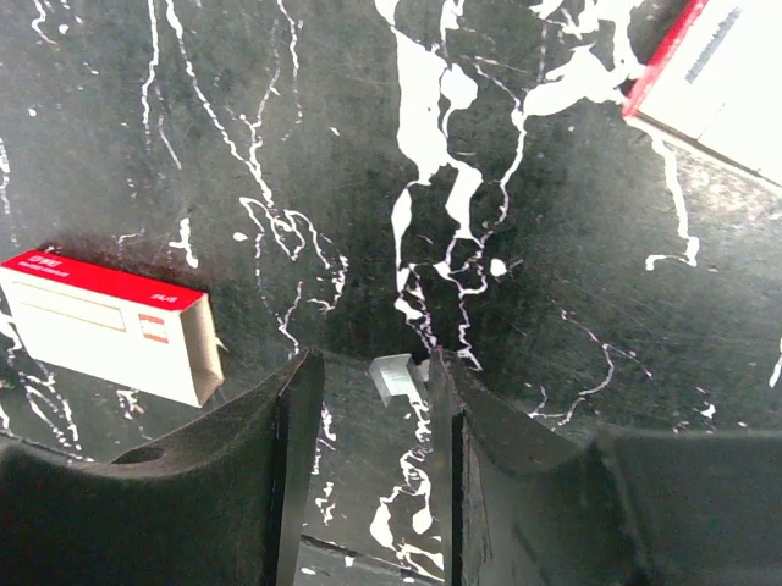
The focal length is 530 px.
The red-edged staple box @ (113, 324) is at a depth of 16.2 cm.
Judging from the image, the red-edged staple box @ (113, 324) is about 7.1 cm long.
